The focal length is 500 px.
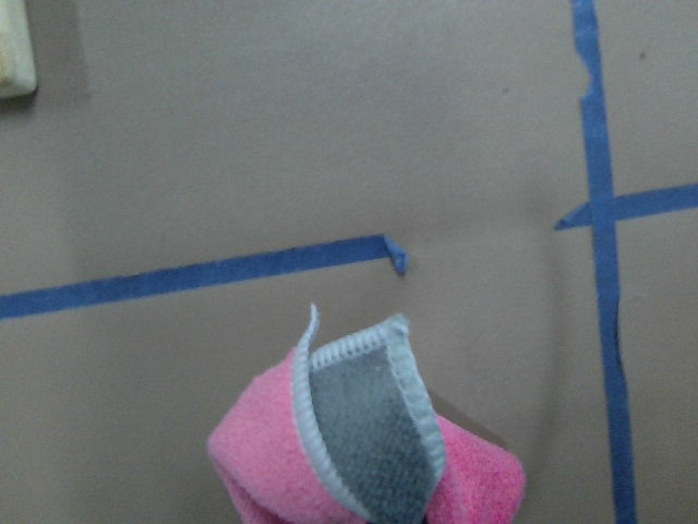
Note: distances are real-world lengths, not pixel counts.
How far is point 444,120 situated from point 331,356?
0.102 metres

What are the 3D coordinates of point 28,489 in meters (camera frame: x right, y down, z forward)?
(-0.134, 0.096, 0.209)

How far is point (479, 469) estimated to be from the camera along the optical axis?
0.598ft

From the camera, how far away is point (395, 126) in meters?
0.197

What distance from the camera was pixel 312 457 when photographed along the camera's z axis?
0.147 metres

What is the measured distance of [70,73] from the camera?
0.628 feet

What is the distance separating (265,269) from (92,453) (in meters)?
0.106

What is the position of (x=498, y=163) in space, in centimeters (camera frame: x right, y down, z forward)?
(5.9, -3.8, 19.9)

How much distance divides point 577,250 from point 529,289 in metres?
0.025

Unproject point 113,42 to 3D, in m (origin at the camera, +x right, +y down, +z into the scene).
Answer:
(-0.090, -0.083, 0.191)

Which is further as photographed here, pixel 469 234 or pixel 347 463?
pixel 469 234

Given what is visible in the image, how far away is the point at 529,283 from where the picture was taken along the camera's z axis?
20.5 cm

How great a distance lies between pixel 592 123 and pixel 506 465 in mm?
136

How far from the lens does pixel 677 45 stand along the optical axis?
19.6 centimetres

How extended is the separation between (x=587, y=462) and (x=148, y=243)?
0.203 metres

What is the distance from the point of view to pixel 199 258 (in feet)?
0.658

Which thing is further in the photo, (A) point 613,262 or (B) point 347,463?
(A) point 613,262

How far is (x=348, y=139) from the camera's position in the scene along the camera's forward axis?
197 millimetres

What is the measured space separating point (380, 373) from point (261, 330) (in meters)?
0.063

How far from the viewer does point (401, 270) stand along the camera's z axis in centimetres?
20.2
